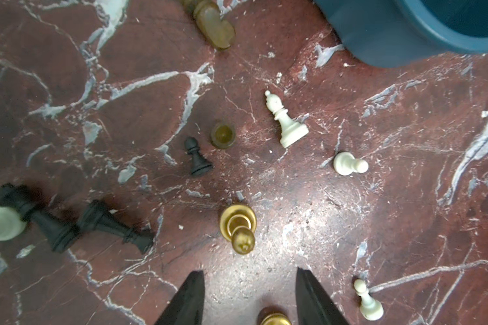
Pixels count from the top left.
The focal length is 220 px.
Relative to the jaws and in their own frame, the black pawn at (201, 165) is 3 cm to the left, 2 cm up and 5 cm forward.
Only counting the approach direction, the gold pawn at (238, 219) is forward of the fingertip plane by 5 cm.
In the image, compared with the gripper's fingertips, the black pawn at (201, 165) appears higher.
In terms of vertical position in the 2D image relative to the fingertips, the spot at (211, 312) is further down.
